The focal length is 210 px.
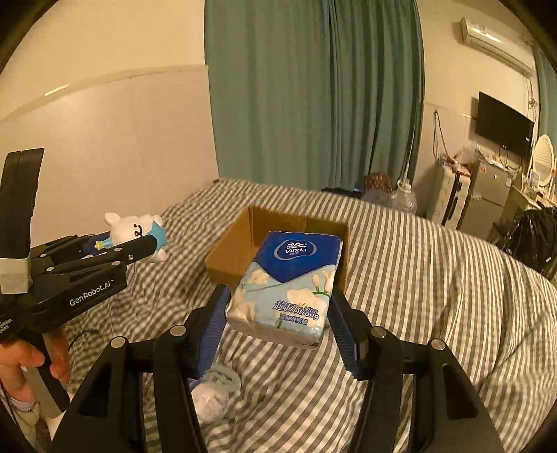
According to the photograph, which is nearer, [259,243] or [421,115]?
[259,243]

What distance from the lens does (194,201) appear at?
26.99 inches

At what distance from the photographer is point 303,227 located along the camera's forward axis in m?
0.450

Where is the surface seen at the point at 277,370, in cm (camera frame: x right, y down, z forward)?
(-0.1, 20.6, 27.4)

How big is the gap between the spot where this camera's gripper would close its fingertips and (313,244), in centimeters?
3.7

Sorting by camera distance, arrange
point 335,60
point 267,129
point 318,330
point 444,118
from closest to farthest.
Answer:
point 318,330, point 267,129, point 444,118, point 335,60

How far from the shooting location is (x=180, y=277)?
454 millimetres

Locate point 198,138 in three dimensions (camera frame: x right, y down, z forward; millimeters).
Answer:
(-303, -360, 718)

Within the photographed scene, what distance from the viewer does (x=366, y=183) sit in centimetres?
208.7

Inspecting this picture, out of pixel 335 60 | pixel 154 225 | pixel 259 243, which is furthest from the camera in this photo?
pixel 335 60

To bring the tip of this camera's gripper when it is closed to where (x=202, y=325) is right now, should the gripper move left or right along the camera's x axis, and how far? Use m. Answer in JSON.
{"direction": "left", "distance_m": 0.034}

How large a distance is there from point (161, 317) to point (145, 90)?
25.39 inches

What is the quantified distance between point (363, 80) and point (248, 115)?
150.8 cm

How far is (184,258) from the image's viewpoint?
492 mm

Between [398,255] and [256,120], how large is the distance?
3.223ft

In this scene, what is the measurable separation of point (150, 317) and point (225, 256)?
22.1 cm

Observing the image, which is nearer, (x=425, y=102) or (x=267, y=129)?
(x=267, y=129)

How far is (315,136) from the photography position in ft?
5.637

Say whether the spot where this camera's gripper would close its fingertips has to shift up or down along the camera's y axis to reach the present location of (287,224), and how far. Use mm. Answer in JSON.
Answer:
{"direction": "up", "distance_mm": 54}

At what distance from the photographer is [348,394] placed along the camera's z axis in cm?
23.2

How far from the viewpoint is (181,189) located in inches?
27.97

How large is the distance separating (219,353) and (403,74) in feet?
7.926

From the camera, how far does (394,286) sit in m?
0.396

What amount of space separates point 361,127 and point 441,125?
857 mm

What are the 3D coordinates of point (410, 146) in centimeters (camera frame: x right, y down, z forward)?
(134.1, -87.8, 174.7)

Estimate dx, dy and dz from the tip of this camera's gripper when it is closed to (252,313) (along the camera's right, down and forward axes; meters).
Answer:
(-0.014, 0.005, -0.025)

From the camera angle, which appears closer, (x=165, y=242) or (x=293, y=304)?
(x=293, y=304)
